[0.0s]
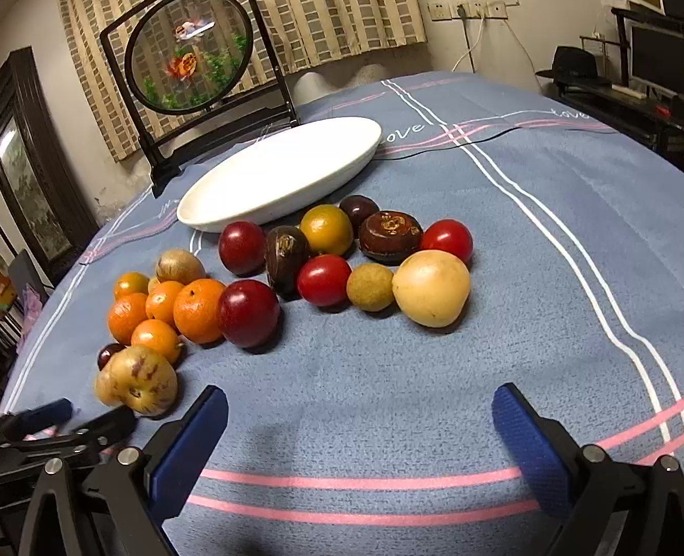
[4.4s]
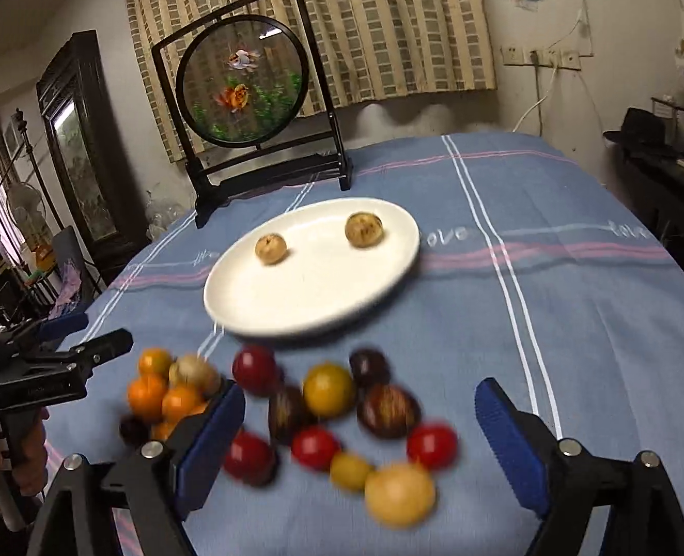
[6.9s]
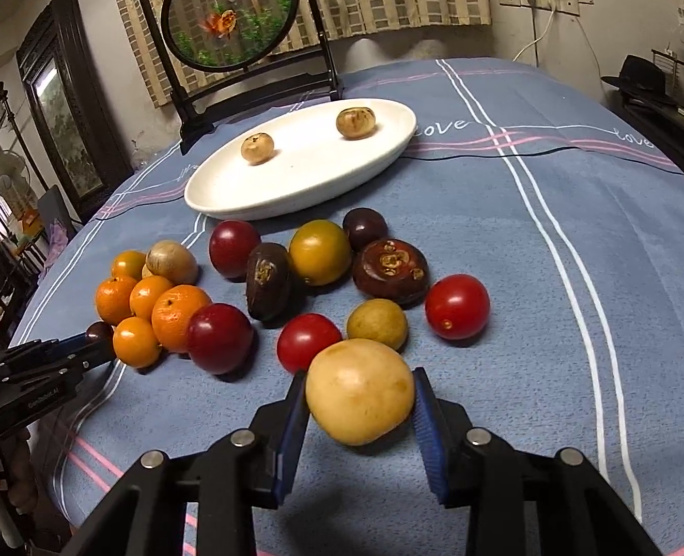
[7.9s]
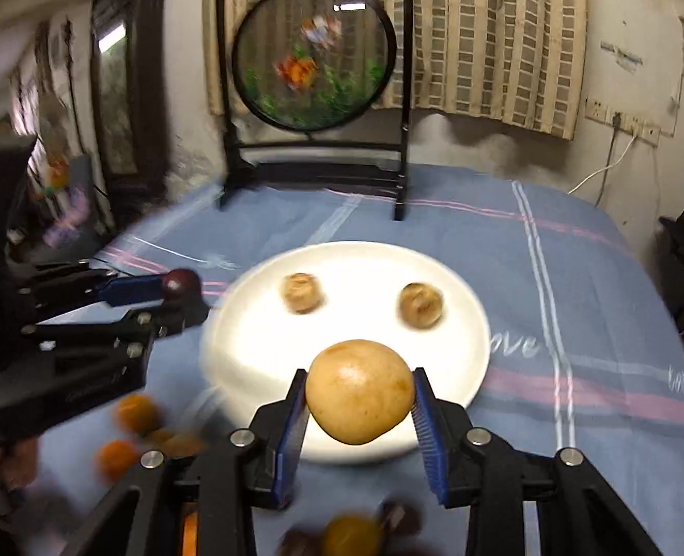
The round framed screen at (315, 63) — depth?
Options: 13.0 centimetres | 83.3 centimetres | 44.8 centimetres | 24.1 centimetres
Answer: 44.8 centimetres
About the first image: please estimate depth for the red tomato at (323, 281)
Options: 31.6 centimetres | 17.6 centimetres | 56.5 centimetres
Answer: 17.6 centimetres
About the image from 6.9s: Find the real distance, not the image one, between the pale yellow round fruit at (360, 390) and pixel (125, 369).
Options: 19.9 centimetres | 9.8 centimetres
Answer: 19.9 centimetres
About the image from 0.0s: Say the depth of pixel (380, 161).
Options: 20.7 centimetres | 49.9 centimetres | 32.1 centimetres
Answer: 32.1 centimetres
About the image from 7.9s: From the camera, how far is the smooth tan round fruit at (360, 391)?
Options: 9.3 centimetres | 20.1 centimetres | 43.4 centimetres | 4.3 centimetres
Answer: 9.3 centimetres
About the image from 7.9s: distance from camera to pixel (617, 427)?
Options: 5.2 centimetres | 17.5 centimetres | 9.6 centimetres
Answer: 17.5 centimetres
